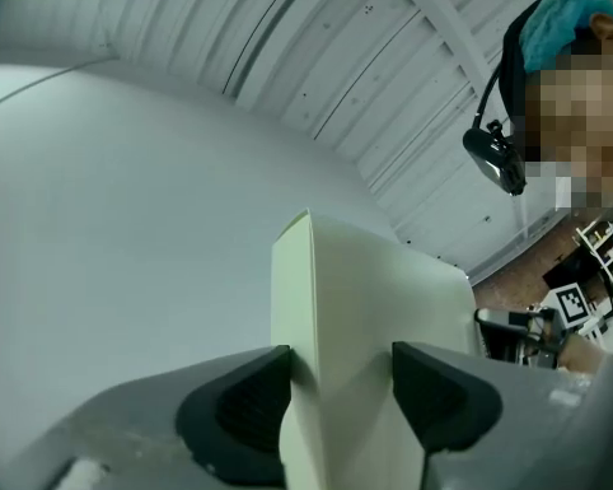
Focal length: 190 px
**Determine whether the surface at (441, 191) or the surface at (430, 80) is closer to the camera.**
the surface at (430, 80)

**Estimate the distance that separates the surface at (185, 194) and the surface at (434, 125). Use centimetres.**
193.2 centimetres

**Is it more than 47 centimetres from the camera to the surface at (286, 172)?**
yes

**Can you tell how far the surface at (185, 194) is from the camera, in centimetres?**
45.1 centimetres

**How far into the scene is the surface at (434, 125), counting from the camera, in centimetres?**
132.3 centimetres

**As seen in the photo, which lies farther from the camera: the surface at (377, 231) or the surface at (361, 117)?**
the surface at (361, 117)

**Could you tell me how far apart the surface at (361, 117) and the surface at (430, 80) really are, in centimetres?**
65.5 centimetres

